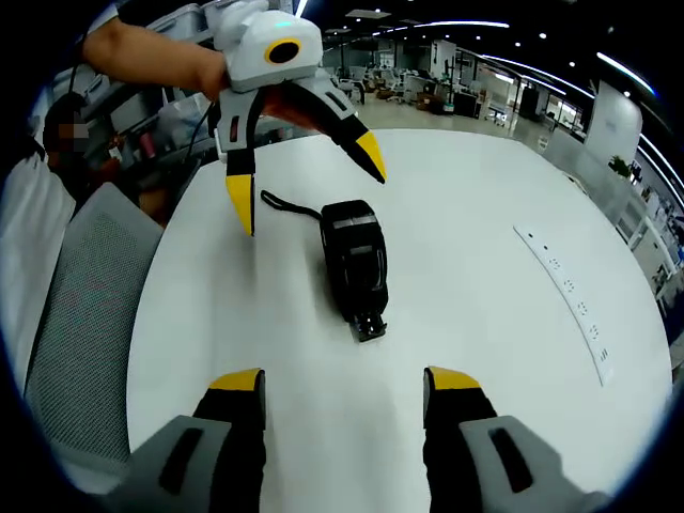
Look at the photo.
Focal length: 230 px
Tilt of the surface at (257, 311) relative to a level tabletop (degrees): 0
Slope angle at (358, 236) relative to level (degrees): 27
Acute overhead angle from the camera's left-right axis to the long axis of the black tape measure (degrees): 58
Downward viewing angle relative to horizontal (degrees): 49
